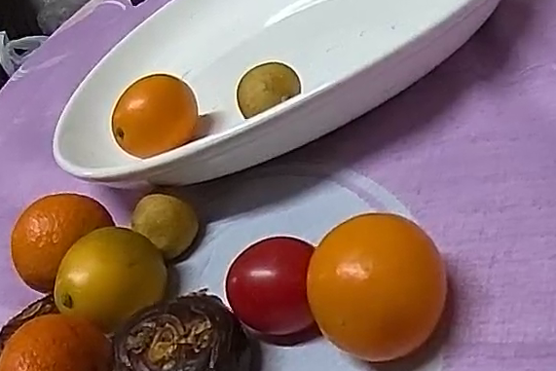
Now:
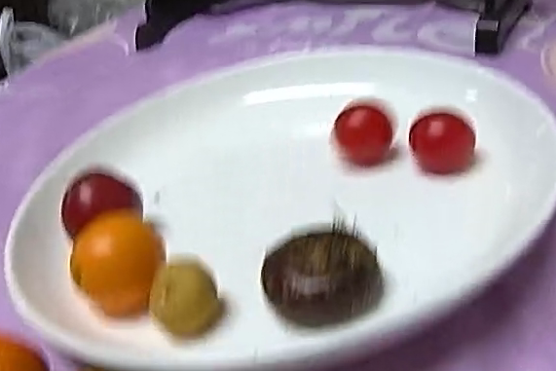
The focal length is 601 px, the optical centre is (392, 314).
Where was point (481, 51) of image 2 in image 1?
out of view
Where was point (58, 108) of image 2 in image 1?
[74, 65]
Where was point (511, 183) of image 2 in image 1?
out of view
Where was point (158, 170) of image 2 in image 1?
[176, 64]
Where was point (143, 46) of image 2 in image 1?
out of view
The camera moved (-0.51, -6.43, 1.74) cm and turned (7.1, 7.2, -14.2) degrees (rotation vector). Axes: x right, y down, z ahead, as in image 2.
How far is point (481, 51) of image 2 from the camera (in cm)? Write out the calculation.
Match in image 1: out of view, so can't triangulate
Depth by eye ≈ 41.2 cm
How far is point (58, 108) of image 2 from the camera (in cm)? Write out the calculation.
Match in image 1: (74, 65)
Lens distortion: too large to triangulate
Depth by eye ≈ 40.9 cm
